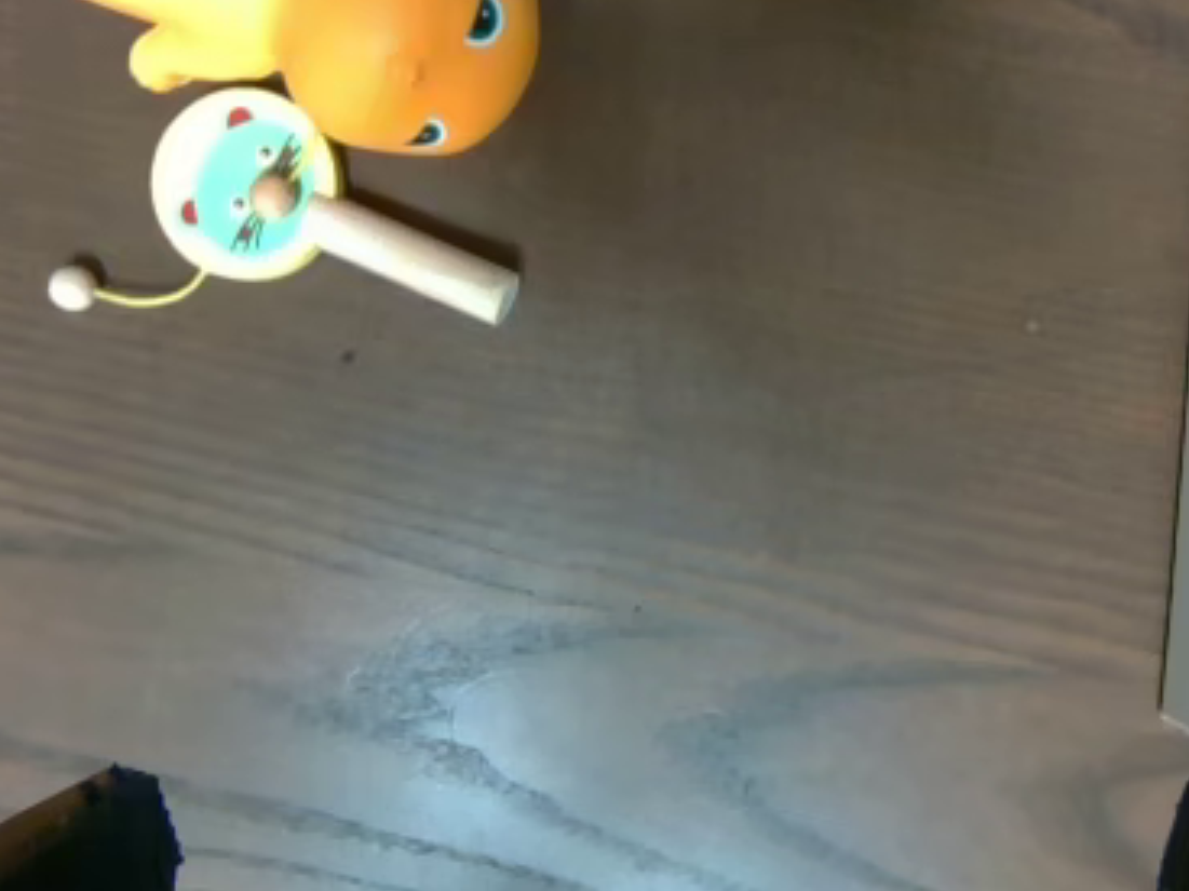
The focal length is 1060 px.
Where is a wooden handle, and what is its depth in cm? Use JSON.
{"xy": [361, 234], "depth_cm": 27.7}
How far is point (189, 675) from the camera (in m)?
0.298
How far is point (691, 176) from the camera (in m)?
0.292
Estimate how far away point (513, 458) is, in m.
0.297
